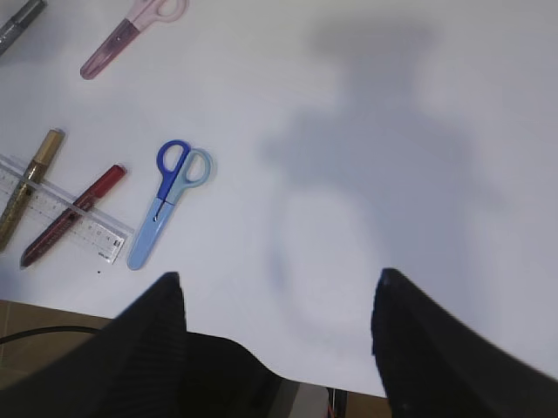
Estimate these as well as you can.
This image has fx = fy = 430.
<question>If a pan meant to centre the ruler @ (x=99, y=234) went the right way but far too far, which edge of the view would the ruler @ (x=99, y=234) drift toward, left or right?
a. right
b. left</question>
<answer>a</answer>
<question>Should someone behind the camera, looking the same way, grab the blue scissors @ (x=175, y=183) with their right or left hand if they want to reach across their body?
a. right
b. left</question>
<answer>a</answer>
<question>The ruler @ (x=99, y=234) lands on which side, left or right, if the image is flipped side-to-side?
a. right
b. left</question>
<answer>a</answer>
